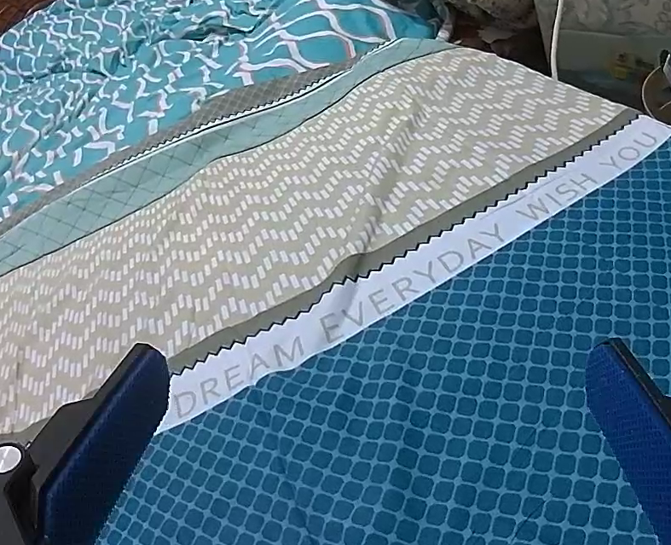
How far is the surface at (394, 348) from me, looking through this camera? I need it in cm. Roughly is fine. 31 cm.
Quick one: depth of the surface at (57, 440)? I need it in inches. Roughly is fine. 3 in.
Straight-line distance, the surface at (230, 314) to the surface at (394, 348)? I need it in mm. 134 mm.
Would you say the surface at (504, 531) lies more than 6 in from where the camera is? Yes.
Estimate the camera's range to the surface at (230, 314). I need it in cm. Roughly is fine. 38 cm.
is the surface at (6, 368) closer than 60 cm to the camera Yes.
